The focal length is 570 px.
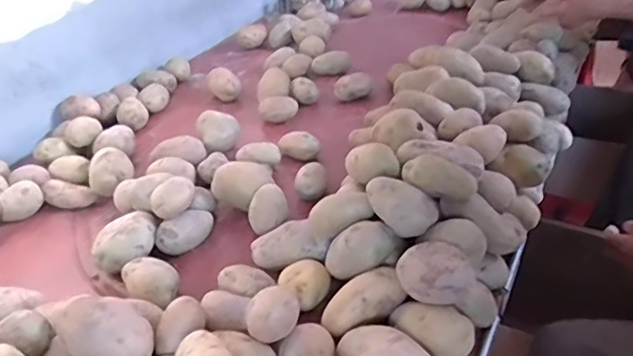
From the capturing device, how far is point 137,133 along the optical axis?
993 mm

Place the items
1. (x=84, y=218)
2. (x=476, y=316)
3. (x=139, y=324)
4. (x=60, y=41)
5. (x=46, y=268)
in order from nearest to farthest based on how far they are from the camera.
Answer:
(x=139, y=324) → (x=476, y=316) → (x=46, y=268) → (x=84, y=218) → (x=60, y=41)

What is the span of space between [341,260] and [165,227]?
0.236m

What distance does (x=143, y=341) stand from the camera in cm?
51.7

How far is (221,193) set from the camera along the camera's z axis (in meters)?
0.766

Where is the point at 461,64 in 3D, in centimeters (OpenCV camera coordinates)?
(21.6, -16.9, 85.0)

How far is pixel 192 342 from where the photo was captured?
1.669 ft

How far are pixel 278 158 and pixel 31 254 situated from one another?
36.4 centimetres

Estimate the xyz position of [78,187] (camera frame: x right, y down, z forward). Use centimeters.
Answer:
(-33.7, 1.4, 80.2)

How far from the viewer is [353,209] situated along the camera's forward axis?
61.6 cm

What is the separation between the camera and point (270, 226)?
718 millimetres

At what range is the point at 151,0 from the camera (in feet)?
3.611

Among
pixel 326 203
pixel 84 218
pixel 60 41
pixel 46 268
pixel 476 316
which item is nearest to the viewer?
pixel 476 316

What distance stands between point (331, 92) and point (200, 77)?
301 millimetres

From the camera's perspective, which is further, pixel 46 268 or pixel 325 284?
pixel 46 268

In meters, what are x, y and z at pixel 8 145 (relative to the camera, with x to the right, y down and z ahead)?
(-0.494, -0.052, 0.907)

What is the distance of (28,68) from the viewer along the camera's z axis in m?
0.894

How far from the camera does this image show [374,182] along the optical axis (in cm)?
60.1

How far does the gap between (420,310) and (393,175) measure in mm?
153

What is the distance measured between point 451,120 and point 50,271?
540mm

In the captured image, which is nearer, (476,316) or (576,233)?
(476,316)

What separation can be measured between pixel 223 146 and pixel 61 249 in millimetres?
280

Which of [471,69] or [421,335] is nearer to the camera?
[421,335]
